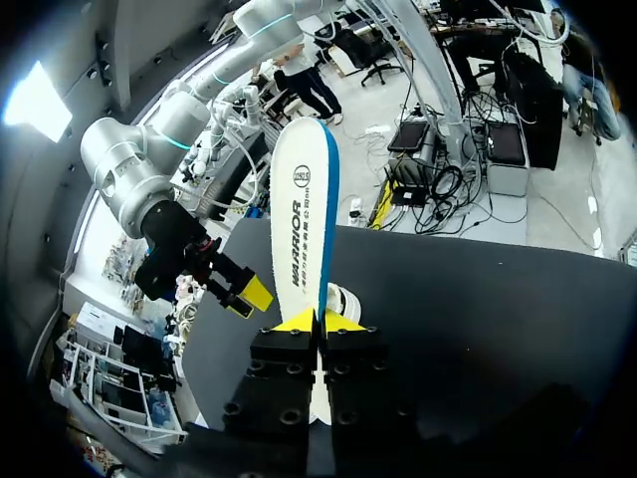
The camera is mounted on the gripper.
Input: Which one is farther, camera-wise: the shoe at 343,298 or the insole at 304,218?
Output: shoe
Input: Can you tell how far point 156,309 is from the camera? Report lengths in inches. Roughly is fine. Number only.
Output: 104
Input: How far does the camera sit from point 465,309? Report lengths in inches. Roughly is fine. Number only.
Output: 8
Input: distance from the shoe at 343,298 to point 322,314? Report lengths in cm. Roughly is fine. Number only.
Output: 20
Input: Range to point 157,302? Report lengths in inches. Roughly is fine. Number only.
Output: 106
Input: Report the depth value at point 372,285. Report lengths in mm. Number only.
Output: 321
